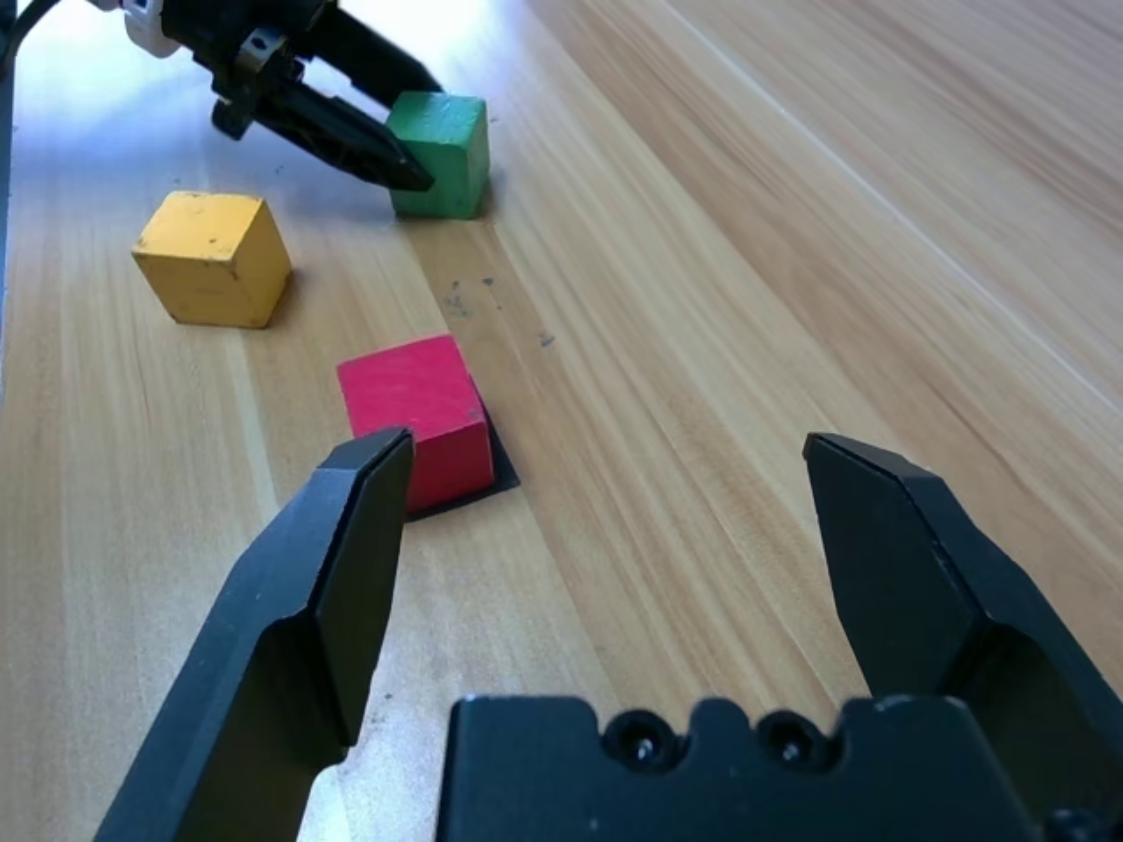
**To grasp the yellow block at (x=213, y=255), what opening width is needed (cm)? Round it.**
6 centimetres

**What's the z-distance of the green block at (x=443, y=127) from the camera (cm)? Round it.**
30 centimetres

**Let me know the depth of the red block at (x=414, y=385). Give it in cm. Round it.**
22 centimetres

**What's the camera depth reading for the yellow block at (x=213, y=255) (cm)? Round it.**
26 centimetres

